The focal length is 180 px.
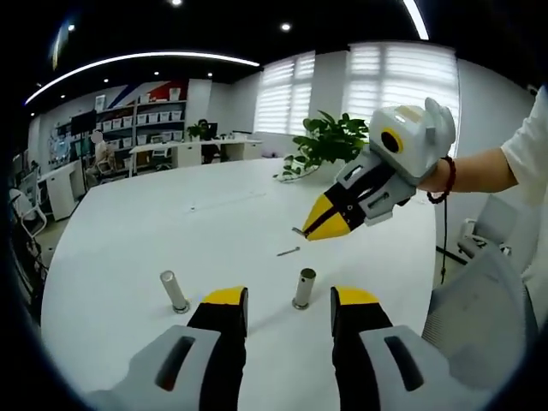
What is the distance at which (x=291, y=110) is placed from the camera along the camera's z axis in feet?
10.510

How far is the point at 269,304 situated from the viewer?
0.753 feet

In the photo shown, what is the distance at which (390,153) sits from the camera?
0.490ft

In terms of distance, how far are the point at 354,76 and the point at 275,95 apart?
75.69 inches

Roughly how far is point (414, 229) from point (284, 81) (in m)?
3.890

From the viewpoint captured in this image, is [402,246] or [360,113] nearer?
[402,246]

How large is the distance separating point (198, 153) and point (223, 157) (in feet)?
3.978

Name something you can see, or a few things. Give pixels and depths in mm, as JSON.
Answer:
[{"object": "loose cotter pin", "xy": [285, 253], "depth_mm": 346}]

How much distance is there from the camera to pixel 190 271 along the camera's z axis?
260 mm

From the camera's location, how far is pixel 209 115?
458.0 centimetres

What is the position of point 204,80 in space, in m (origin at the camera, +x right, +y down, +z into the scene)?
(-2.453, -3.832, 3.963)

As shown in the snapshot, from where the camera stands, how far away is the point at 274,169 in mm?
1021

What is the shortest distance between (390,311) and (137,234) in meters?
0.533

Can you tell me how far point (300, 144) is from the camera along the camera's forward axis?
823mm

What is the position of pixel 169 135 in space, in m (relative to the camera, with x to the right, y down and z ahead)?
(-3.207, -1.995, 3.886)

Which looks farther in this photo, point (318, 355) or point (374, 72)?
point (374, 72)

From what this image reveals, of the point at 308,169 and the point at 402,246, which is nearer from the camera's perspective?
the point at 402,246

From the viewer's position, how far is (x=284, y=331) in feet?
0.625
